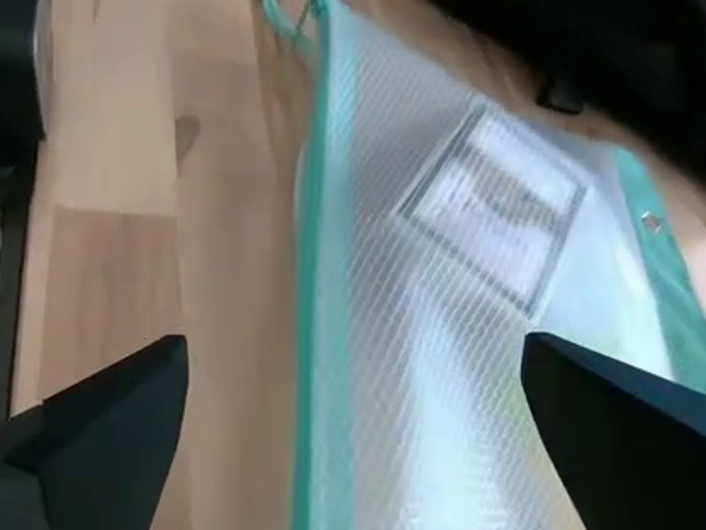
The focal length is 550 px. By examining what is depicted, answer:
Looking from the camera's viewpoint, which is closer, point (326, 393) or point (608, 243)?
point (326, 393)

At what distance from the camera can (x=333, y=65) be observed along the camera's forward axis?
9.35 inches

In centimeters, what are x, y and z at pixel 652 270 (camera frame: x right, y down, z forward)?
(16.0, 0.3, 30.8)

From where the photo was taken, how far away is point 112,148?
213mm

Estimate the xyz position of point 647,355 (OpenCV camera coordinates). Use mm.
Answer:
(136, 42, 266)

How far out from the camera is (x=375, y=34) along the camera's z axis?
0.262 m

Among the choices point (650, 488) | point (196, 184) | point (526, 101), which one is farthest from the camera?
point (526, 101)

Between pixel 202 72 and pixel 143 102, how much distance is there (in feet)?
0.122

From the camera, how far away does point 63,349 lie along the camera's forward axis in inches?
6.72

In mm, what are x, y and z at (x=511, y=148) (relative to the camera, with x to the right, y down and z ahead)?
(68, -50, 244)

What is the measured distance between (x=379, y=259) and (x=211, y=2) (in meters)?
0.182

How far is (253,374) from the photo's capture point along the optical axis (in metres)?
0.198

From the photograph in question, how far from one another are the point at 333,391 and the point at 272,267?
0.073 m

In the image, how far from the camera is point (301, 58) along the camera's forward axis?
11.50 inches

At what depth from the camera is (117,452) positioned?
73 mm

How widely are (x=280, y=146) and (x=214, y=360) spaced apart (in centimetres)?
11.0

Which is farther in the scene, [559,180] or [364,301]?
[559,180]

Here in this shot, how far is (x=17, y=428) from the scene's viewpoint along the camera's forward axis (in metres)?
0.063

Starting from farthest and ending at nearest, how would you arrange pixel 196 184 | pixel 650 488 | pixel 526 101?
pixel 526 101, pixel 196 184, pixel 650 488

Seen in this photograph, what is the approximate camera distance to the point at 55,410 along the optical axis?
0.226 feet

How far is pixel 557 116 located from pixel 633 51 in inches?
2.43

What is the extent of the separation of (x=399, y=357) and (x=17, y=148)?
153 mm

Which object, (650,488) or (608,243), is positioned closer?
(650,488)
